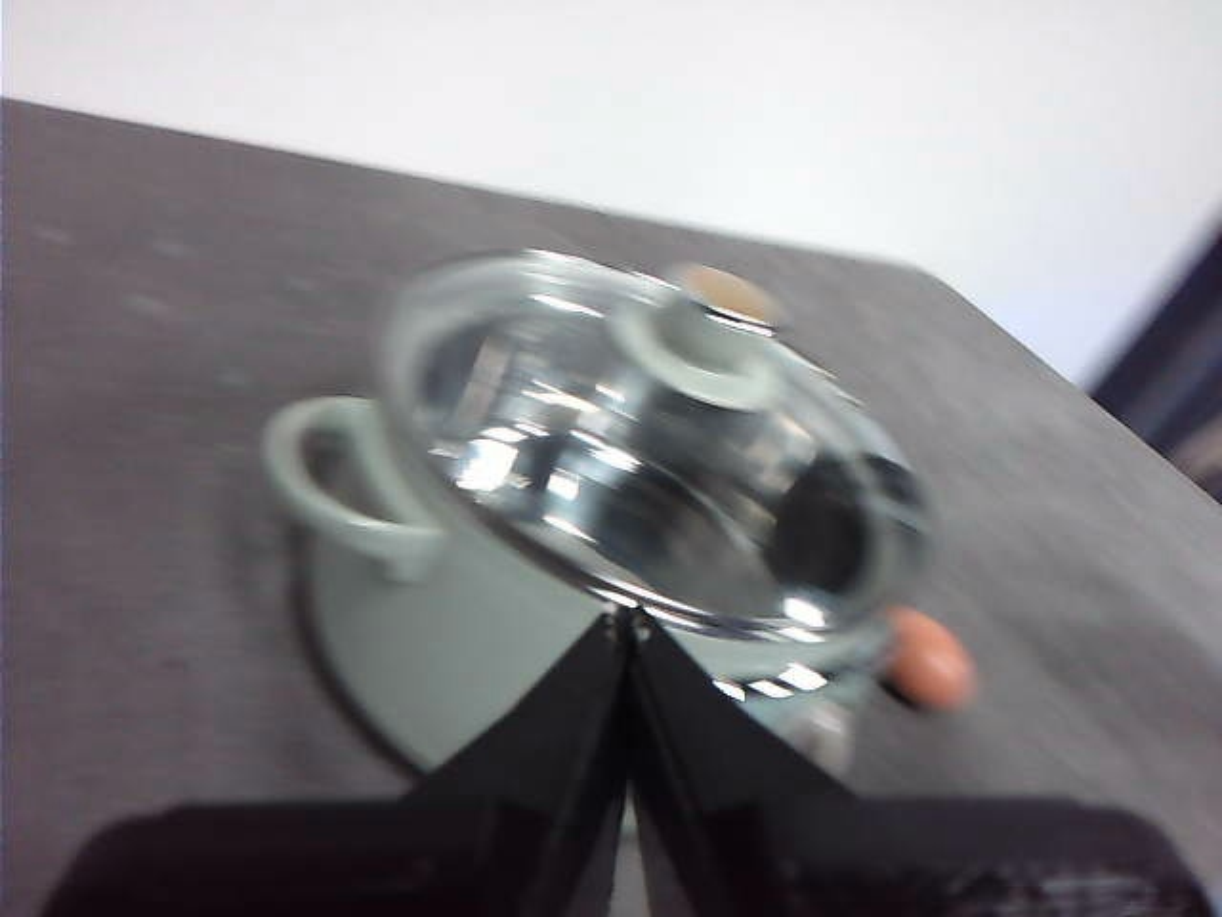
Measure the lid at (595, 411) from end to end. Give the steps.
Physical size ≈ 23.4 cm
Edge pixels: (386, 335), (925, 531)
Size in the image = √((925 - 386)² + (531 - 335)²) = 574 px
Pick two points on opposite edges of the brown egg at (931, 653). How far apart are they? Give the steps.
Physical size ≈ 4.8 cm
Edge pixels: (931, 619), (931, 707)
Size in the image = 707 - 619 = 88 px
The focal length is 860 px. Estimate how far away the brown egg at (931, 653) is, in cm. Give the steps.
Depth = focal length · physical size / size in the image = 860 · 4.8 / 88 = 46.9 cm
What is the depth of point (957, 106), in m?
1.017
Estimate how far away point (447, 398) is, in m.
0.381
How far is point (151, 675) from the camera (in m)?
0.332
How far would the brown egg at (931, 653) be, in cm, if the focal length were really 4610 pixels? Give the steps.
Depth = focal length · physical size / size in the image = 4610 · 4.8 / 88 = 251.5 cm
